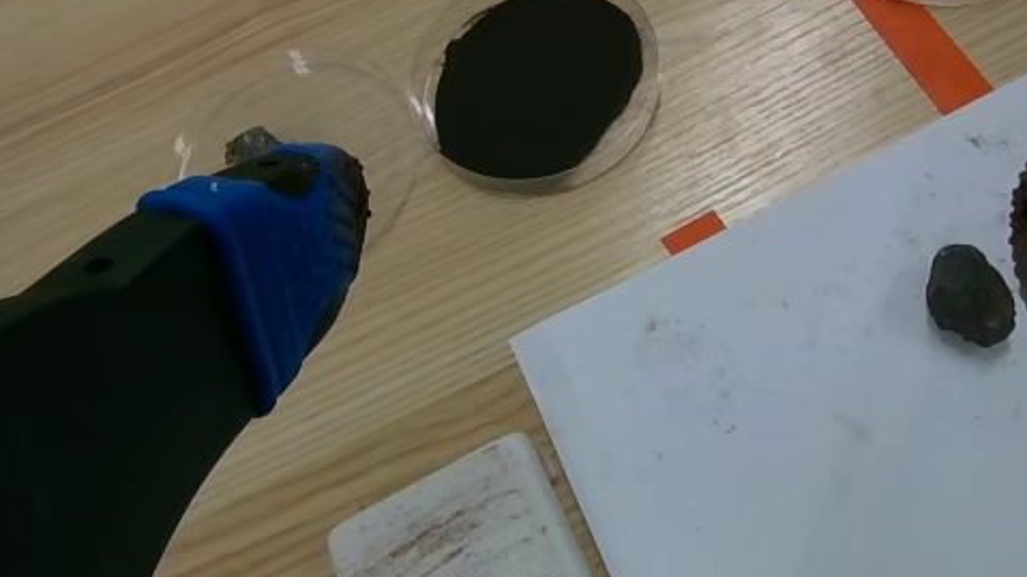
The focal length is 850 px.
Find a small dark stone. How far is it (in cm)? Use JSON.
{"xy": [970, 303], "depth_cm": 23.2}
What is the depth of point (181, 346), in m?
0.082
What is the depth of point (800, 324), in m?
0.250
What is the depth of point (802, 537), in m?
0.224
